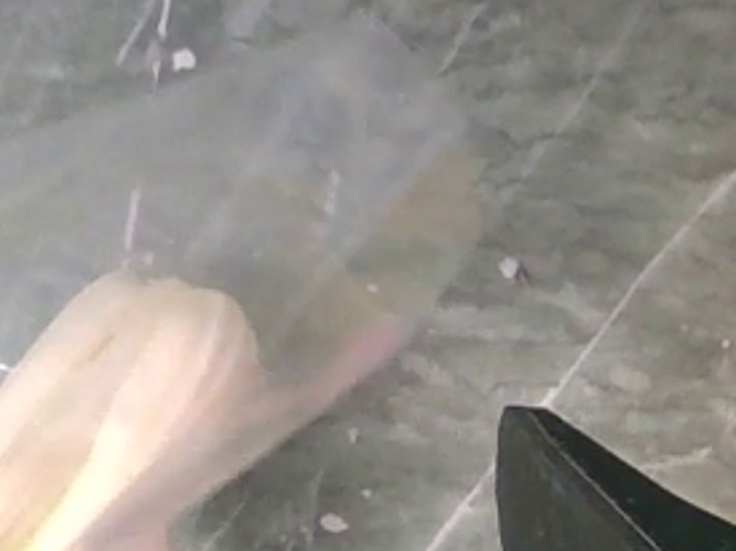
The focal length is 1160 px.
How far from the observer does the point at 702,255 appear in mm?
290

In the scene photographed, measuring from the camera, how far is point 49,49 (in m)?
0.352

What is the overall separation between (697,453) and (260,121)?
0.480ft

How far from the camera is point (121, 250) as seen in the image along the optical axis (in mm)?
350

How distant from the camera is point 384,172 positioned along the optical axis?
317 millimetres

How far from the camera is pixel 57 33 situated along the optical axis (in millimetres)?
349

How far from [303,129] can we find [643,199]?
0.094 metres

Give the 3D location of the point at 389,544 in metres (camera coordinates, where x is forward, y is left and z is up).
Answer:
(0.338, -0.005, -0.078)

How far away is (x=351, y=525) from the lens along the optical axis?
341 millimetres

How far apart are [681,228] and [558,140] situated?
0.122ft

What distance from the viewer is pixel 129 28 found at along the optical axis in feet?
1.114

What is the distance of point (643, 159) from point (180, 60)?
0.439 feet

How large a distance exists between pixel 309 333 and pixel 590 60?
0.349 ft

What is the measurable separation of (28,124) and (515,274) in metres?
0.161

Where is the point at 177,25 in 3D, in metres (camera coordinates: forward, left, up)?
(0.333, 0.056, 0.072)

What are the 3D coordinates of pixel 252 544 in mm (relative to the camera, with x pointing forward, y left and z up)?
(356, 36, -83)

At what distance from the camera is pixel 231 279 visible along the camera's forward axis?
1.098 ft

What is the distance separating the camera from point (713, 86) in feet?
0.924
